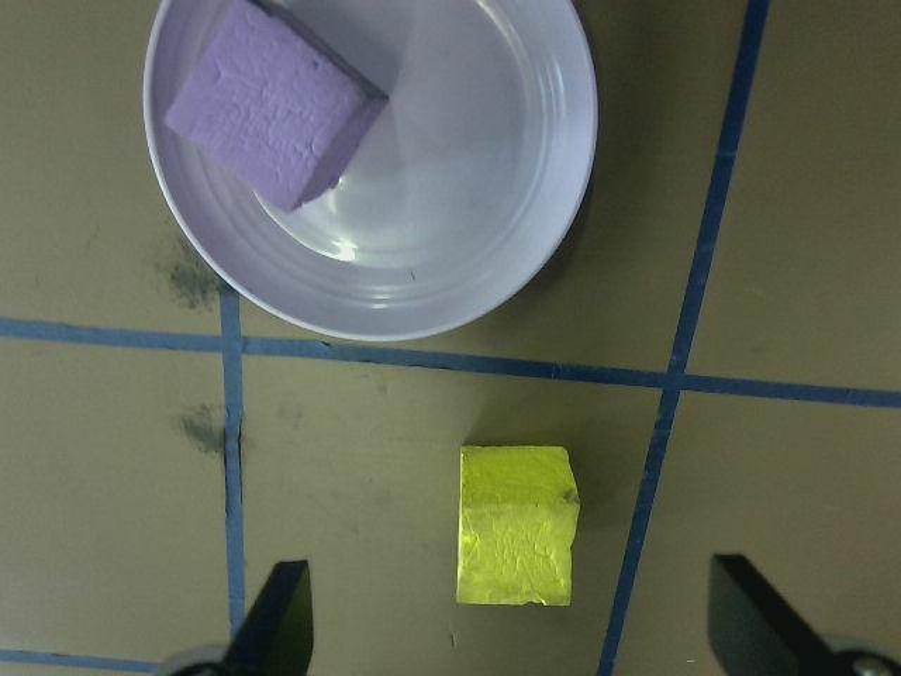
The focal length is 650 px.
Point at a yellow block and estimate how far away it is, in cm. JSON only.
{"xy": [520, 524], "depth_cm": 32.0}
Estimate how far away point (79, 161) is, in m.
0.317
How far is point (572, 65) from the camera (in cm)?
28.4
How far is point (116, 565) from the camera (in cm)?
40.1
